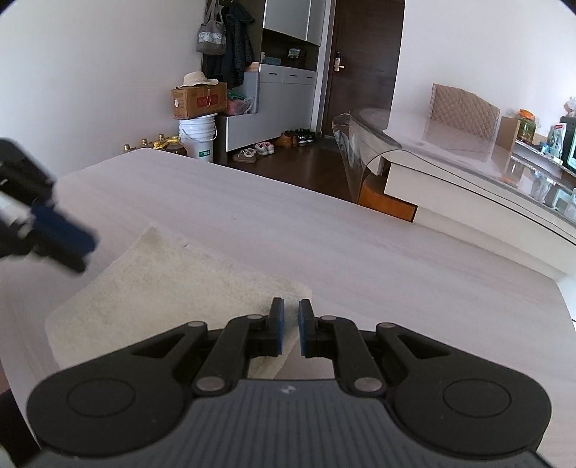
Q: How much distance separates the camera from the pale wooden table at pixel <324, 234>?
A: 268mm
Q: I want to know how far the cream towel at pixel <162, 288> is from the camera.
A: 162mm
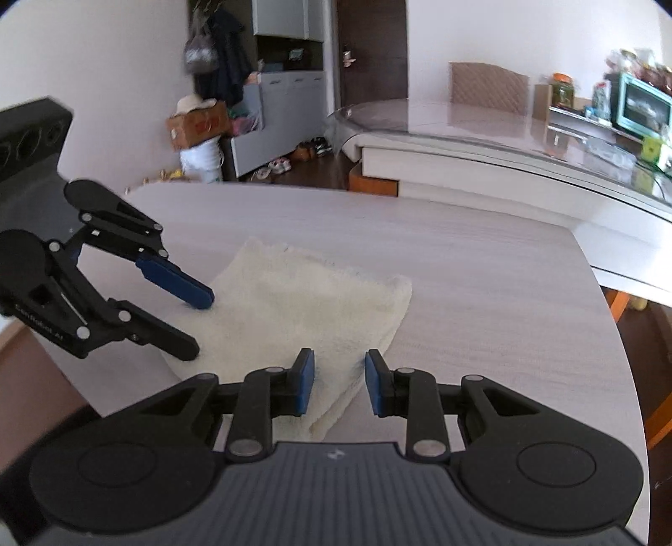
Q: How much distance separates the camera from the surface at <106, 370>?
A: 175mm
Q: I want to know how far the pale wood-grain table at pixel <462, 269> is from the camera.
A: 258mm
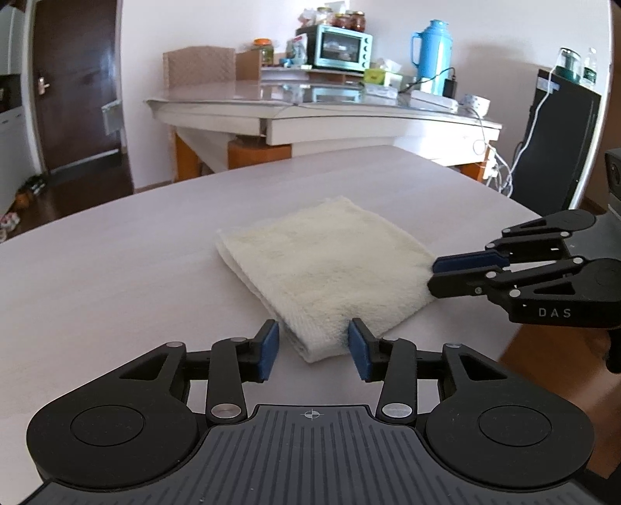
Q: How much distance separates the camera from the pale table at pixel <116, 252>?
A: 221mm
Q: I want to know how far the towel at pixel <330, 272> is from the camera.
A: 206mm
